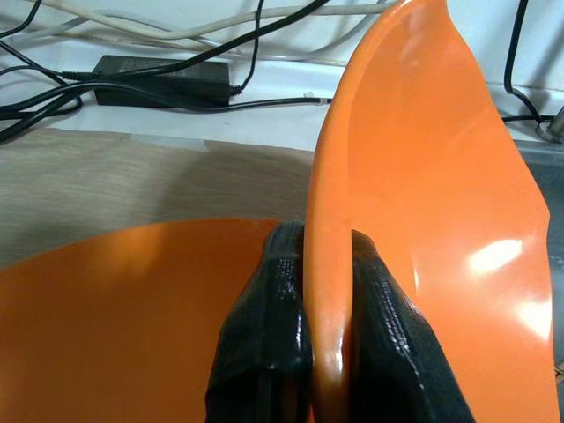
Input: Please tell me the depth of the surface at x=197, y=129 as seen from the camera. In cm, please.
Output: Approximately 30.2 cm.
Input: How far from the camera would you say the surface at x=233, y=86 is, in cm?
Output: Approximately 33.0 cm.
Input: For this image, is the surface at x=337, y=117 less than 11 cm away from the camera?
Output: Yes.
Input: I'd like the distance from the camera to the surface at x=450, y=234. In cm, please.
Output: Approximately 19.3 cm.
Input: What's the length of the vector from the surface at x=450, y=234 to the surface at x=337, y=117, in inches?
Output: Approximately 5.6 in.
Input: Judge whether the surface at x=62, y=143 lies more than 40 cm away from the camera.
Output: No.
